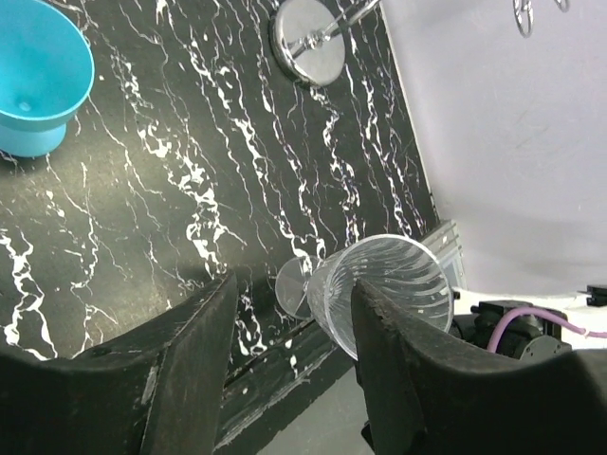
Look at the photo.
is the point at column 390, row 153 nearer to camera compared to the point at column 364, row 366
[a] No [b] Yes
a
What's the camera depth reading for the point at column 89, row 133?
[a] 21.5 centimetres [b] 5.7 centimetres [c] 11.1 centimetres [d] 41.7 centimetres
d
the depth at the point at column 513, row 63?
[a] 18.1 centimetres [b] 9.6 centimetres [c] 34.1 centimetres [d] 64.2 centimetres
d
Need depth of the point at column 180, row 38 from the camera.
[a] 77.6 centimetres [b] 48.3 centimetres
b
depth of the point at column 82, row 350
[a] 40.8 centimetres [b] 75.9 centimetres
a
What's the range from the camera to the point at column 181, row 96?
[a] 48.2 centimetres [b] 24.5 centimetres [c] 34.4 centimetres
a
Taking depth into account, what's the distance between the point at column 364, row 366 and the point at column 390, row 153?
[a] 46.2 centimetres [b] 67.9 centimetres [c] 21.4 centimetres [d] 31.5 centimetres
b
